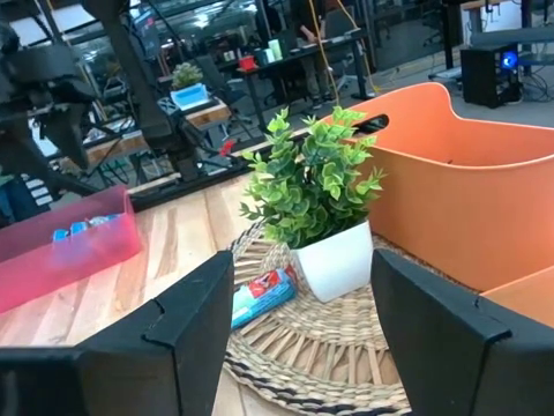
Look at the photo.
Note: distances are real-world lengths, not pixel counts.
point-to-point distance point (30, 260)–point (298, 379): 41.8cm.
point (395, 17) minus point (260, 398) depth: 457.9cm.
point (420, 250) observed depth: 33.6cm.
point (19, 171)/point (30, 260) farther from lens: Point (30, 260).
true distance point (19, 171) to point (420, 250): 42.2cm.
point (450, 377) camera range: 6.9cm.
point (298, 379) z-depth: 27.5cm.
